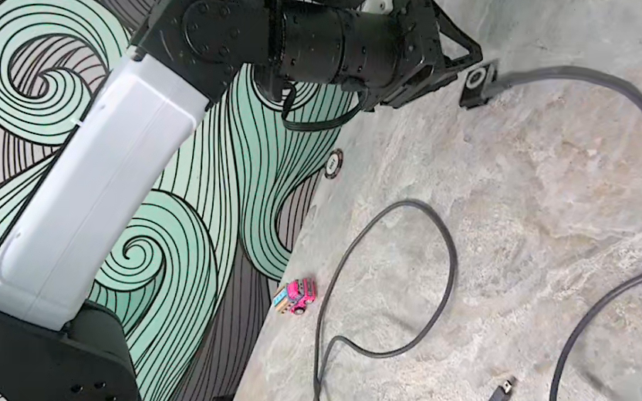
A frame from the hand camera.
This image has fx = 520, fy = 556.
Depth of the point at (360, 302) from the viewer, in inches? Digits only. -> 22
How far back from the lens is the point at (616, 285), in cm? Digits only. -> 33
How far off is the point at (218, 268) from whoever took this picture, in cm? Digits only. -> 75
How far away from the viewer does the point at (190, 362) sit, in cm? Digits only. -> 78
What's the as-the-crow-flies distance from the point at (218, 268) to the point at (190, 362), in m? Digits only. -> 0.14
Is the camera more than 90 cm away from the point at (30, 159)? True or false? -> false
